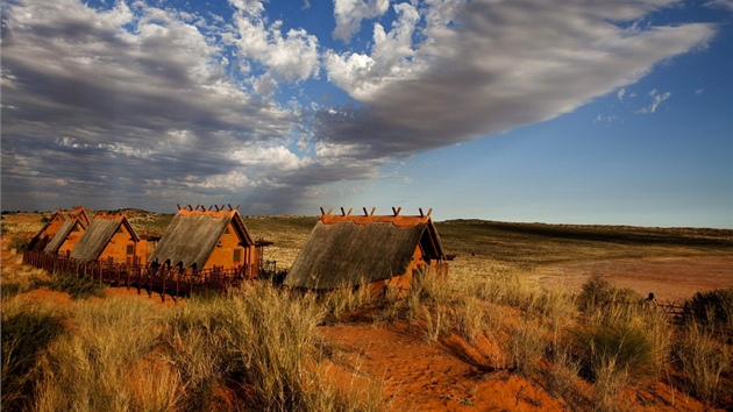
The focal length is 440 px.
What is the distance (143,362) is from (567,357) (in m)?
6.97

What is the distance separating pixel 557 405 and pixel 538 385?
1.23 feet

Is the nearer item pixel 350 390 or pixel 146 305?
pixel 350 390

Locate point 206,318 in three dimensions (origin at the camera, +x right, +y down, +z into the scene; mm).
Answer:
(-2866, 2011, 7918)

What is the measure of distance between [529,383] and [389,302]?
4902 millimetres

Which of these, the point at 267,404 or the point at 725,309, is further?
the point at 725,309

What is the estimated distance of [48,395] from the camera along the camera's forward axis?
5047mm

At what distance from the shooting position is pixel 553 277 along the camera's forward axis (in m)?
35.8

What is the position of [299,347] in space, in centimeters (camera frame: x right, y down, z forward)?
(-83, 176, 549)

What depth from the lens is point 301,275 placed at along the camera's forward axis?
56.4 ft

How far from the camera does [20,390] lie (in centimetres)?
568

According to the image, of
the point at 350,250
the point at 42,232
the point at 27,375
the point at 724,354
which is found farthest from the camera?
the point at 42,232

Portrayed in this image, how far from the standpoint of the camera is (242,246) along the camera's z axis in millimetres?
26703

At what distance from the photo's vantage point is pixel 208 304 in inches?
450

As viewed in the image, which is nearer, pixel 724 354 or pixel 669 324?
pixel 724 354

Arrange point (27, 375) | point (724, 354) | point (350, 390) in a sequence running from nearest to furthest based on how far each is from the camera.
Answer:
point (350, 390) → point (27, 375) → point (724, 354)

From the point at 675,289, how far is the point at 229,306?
33553 millimetres

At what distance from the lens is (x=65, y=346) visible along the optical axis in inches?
263

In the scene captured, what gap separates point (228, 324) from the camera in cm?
716

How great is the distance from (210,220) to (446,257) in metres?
14.3

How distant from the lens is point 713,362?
305 inches

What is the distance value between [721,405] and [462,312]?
4.35 meters

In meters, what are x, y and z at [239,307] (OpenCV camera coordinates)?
(-2.01, 1.61, 6.98)
